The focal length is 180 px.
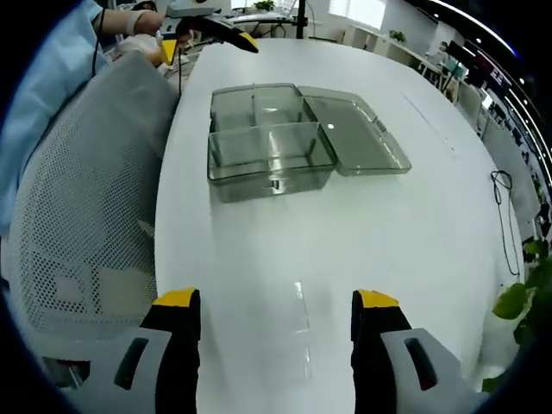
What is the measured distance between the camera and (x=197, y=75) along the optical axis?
0.321 meters

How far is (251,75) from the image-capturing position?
311 mm

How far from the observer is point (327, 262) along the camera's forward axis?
0.161 metres

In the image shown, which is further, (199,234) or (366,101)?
(366,101)

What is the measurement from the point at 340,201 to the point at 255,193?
90 millimetres

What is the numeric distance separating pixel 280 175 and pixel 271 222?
50 mm

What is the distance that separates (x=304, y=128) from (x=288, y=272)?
0.141 metres

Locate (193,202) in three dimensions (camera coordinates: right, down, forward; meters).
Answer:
(-0.088, -0.009, 0.181)

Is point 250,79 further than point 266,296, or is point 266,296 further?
point 250,79

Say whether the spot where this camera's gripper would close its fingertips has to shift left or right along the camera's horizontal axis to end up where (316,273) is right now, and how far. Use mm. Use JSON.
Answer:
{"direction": "right", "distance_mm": 32}

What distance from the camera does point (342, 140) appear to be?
0.636 feet

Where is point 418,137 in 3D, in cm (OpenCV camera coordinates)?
(28.4, -14.6, 26.1)

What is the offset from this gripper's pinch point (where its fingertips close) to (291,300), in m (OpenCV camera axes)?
(0.009, 0.017, 0.020)

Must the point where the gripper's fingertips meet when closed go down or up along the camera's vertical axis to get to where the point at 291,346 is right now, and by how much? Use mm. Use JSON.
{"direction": "down", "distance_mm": 57}

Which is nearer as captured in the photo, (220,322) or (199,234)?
(220,322)

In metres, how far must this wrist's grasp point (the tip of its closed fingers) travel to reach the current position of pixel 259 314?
0.036

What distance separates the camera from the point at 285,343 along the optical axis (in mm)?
128

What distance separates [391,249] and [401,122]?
0.904 feet

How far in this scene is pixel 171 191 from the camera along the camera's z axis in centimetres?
18.5

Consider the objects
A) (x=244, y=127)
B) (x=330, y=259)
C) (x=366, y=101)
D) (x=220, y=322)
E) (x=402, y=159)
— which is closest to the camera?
(x=220, y=322)

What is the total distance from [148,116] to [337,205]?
334mm

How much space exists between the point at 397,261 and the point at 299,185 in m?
0.136

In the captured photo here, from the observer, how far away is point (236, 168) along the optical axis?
7.81 inches

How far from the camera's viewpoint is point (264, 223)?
17.5 centimetres

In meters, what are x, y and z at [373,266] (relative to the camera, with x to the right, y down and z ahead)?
(0.097, 0.056, 0.160)

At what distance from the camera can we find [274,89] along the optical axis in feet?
0.704

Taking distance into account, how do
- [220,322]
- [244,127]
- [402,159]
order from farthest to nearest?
[244,127] > [402,159] > [220,322]
